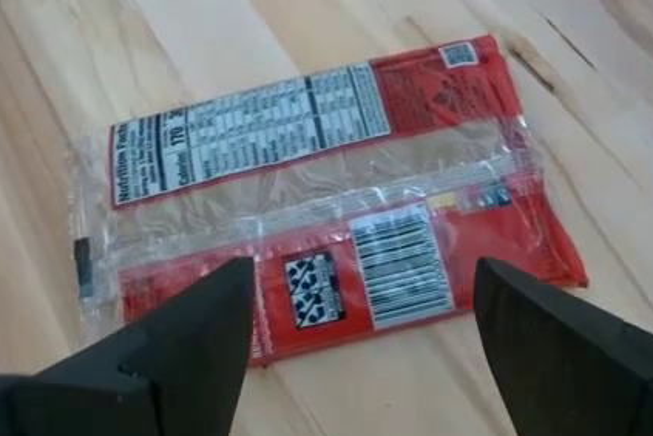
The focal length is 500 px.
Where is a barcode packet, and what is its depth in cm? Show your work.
Position in the image: (351, 173)
Endpoints: (79, 269), (537, 157)
Apparent size = sqrt((537 - 79)**2 + (269 - 157)**2) = 471 px
Actual size ~ 17.7 cm
Depth = focal length * actual size / apparent size = 500 * 17.7 / 471 = 18.8 cm
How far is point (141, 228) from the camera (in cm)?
18.9
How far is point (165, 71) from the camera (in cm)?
21.7
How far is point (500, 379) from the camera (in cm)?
9.1
